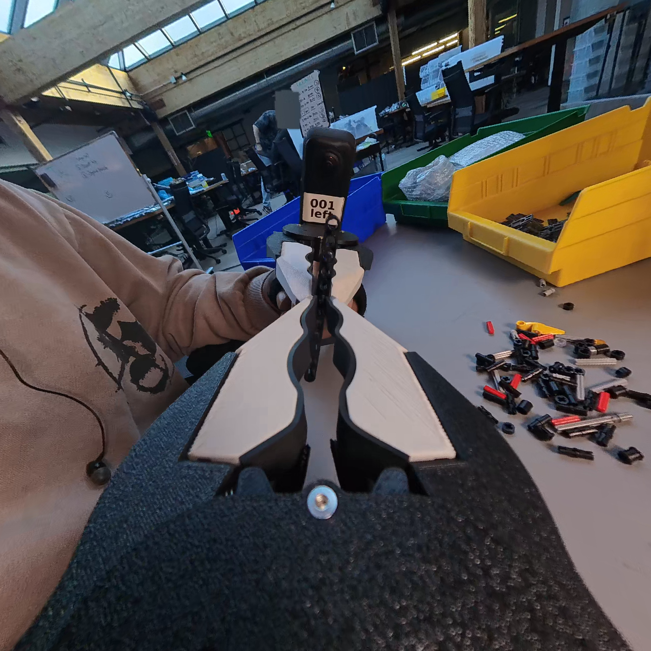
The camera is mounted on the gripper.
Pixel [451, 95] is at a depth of 2.9m.
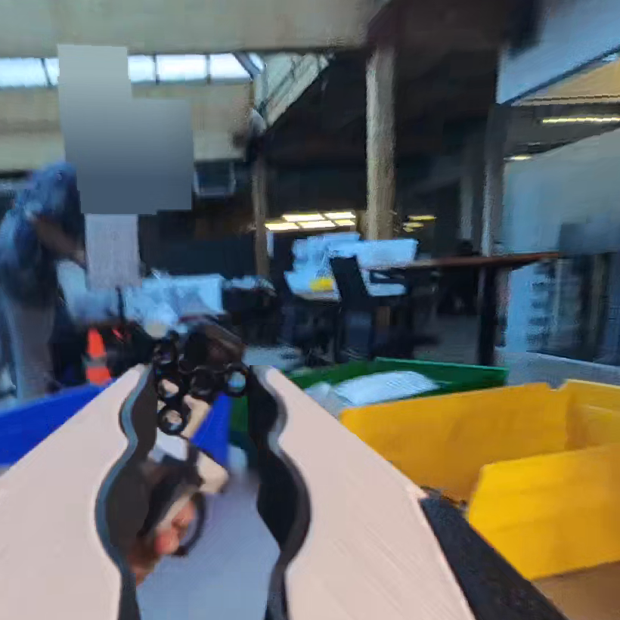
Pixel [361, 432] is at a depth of 0.6m.
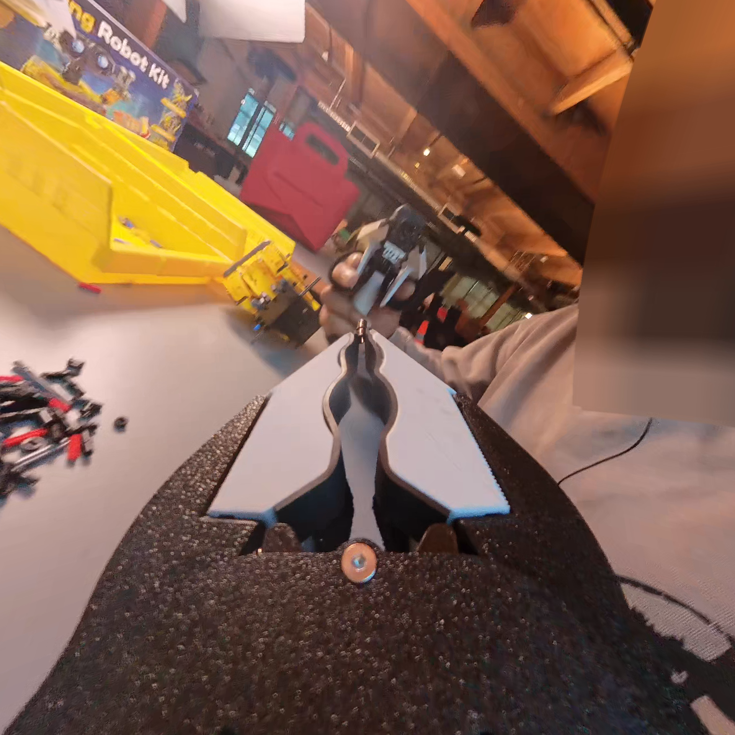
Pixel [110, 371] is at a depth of 0.2m.
